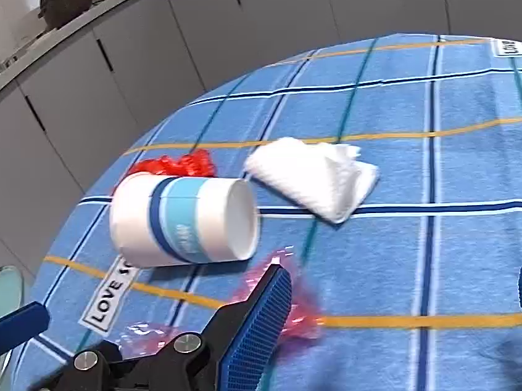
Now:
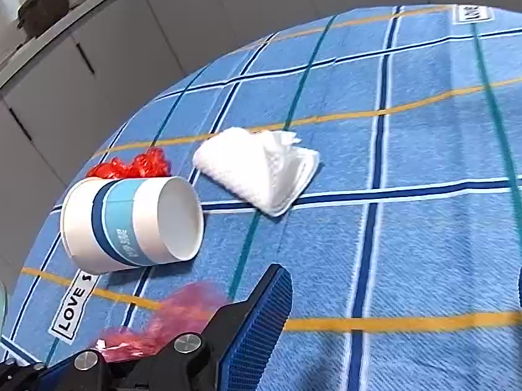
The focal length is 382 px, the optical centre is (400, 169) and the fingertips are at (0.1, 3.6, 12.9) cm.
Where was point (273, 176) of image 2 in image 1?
[338, 185]
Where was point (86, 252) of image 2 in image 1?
[137, 245]
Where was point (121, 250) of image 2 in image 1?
[178, 246]
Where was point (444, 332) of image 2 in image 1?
[503, 327]
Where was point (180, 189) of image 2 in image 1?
[242, 191]
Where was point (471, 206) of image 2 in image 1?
[520, 222]
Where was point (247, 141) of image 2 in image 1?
[307, 151]
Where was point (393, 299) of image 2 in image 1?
[456, 300]
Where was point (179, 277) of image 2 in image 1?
[233, 276]
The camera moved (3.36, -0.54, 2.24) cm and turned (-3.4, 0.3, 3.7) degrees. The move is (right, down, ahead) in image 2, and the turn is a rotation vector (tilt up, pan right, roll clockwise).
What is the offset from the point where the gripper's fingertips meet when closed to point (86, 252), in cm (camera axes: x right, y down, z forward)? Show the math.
In image 1: (137, 245)
Lens distortion: too large to triangulate
Depth ≈ 17.6 cm
Right of the camera ≈ -19.8 cm
Down from the camera ≈ 5.3 cm
Offset = (right, down, depth) - fingertips = (-19.8, 5.3, 17.6) - (0.1, 3.6, 12.9) = (-19.9, 1.7, 4.7) cm
Would closing now pinch that exact spot? no
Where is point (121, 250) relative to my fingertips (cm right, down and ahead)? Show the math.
In image 1: (178, 246)
Lens distortion: too large to triangulate
Depth ≈ 17.8 cm
Right of the camera ≈ -16.5 cm
Down from the camera ≈ 4.9 cm
Offset = (right, down, depth) - fingertips = (-16.5, 4.9, 17.8) - (0.1, 3.6, 12.9) = (-16.6, 1.3, 4.9) cm
Would closing now pinch that exact spot? no
